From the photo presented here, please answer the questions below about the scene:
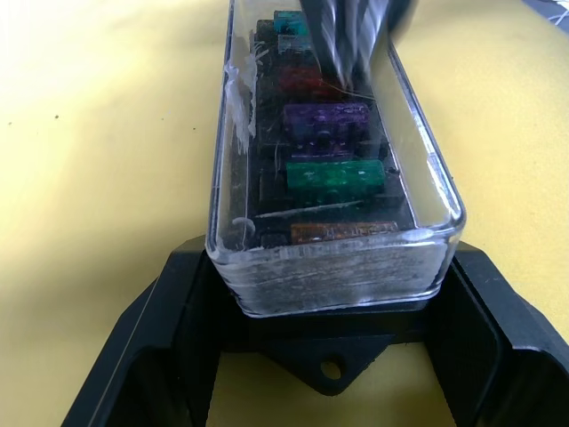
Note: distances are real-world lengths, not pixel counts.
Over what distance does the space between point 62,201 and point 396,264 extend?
120 millimetres

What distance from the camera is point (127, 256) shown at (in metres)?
0.11

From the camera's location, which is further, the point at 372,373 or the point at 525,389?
the point at 372,373

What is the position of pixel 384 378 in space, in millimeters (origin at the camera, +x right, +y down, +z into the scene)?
(24, 38, 81)

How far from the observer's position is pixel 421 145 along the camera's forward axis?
0.233ft

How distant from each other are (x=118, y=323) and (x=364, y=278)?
4.3 centimetres

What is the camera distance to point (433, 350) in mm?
74

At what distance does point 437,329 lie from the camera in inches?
2.83

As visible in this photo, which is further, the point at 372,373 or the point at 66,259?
the point at 66,259

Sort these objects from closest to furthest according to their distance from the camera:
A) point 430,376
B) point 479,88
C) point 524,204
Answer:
point 430,376 → point 524,204 → point 479,88

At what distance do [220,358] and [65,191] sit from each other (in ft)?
0.30

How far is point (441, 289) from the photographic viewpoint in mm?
71

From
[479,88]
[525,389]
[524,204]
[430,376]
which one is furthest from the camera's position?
[479,88]

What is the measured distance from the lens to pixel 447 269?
0.210ft

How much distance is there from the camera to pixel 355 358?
72mm

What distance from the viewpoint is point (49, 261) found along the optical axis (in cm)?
11.0

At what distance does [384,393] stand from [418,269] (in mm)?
37

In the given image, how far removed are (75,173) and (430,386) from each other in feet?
0.45

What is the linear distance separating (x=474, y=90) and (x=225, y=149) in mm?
124

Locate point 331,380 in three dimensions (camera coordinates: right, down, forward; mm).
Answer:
(10, 35, 73)

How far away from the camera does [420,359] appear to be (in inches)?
3.25

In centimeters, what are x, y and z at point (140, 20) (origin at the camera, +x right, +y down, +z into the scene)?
(-8.8, -11.9, 21.3)
